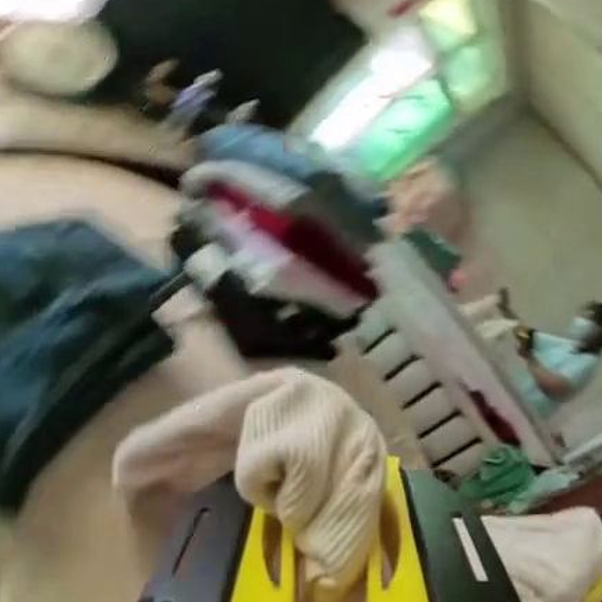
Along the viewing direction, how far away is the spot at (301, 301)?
53.3 cm

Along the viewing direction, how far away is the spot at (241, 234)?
52.8 cm

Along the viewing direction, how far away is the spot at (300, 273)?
52.1 cm

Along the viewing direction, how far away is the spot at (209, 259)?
52.4 cm

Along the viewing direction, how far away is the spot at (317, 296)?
54.8 cm

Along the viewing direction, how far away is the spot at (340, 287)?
58.2 cm

